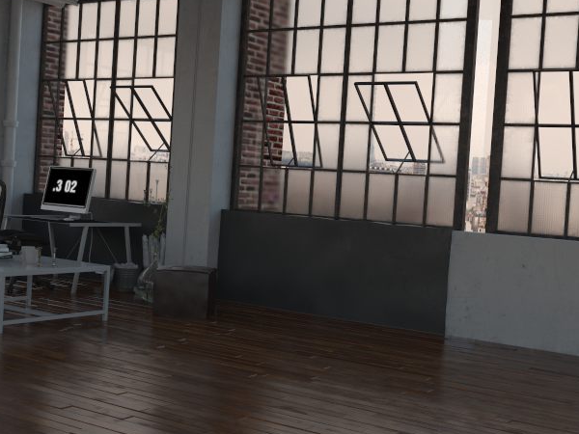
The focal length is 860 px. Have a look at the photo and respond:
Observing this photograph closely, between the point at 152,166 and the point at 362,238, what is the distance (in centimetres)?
285

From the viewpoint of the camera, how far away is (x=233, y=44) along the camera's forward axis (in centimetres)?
859

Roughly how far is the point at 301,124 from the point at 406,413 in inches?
167

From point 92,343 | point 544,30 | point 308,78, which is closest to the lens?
point 92,343

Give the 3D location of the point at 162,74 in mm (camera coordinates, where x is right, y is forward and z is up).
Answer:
(-1355, 9326, 1530)

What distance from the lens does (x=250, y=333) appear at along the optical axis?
6791mm

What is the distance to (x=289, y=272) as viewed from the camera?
8.12m

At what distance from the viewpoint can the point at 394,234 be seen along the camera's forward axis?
24.5 feet

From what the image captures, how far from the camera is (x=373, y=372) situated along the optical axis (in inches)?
218

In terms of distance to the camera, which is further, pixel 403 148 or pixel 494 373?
pixel 403 148

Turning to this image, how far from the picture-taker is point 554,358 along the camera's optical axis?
6343 millimetres

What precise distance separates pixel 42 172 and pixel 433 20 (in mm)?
5315

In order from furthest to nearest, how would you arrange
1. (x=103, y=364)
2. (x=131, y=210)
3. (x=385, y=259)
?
(x=131, y=210) > (x=385, y=259) > (x=103, y=364)

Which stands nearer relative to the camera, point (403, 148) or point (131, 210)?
point (403, 148)

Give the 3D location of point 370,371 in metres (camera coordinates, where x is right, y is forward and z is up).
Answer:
(0.53, 5.55, -1.01)

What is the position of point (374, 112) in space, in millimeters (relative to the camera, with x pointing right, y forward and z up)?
(770, 7662, 943)

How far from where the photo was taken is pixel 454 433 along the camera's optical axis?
13.7 ft

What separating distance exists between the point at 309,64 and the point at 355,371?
12.0 feet

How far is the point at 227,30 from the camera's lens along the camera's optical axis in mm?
8509

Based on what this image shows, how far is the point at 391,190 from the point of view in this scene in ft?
25.1

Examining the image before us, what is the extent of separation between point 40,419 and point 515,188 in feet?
14.2

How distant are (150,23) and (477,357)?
5.35 m
